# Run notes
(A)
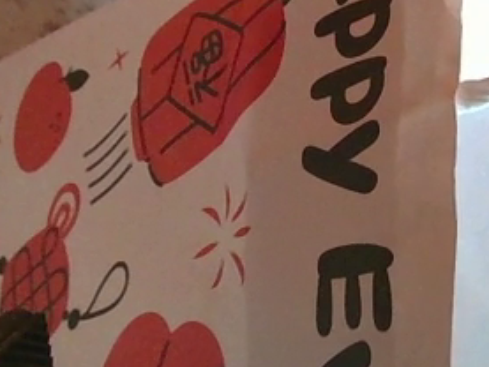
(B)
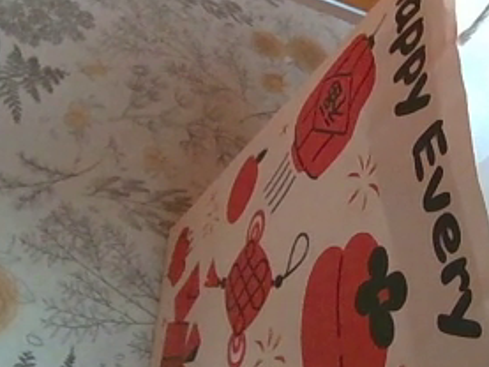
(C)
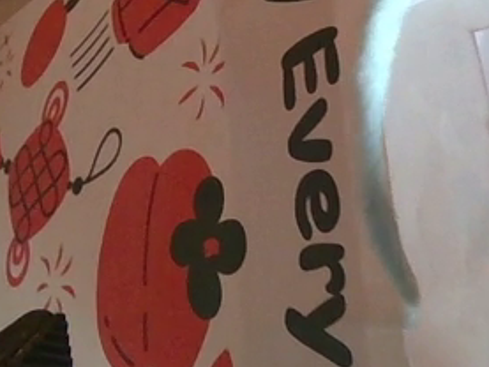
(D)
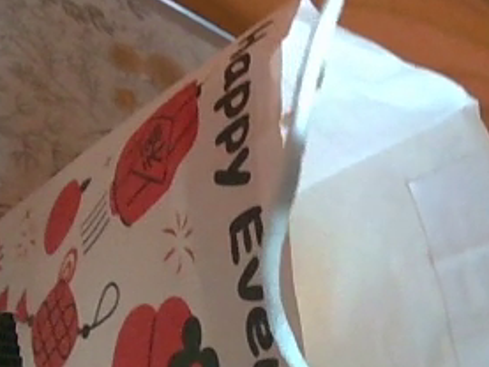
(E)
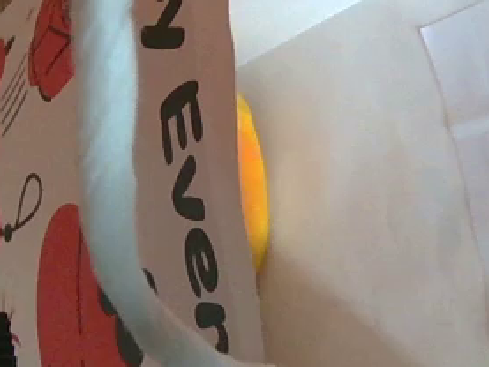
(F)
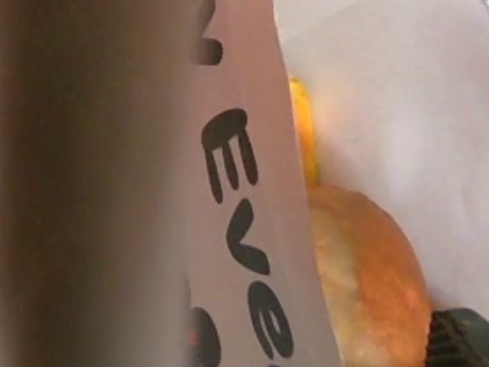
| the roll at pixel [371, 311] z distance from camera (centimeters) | 20.3 |
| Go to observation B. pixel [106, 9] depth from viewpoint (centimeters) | 50.3 |
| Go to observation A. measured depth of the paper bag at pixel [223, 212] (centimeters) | 14.1 |
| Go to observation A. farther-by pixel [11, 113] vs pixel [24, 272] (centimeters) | 3.8 |
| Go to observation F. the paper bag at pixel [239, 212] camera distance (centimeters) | 10.9 |
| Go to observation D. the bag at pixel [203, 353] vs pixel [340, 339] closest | bag at pixel [203, 353] |
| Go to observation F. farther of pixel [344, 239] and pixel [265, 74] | pixel [344, 239] |
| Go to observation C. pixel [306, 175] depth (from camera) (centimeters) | 12.5 |
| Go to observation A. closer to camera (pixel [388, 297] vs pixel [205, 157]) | pixel [388, 297] |
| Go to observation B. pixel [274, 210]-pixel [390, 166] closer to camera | pixel [390, 166] |
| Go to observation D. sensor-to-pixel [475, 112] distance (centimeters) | 29.5 |
